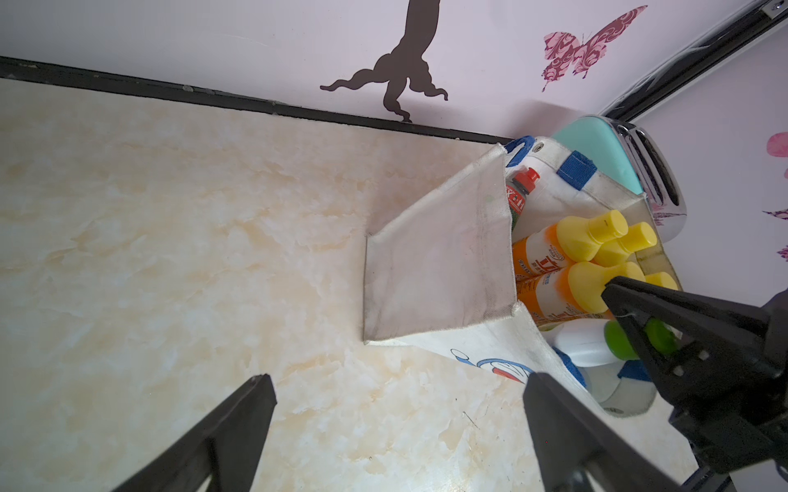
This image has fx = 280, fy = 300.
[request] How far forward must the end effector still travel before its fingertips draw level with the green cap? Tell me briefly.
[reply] Something like 9cm.
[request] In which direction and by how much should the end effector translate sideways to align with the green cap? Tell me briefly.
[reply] Should be 20cm right.
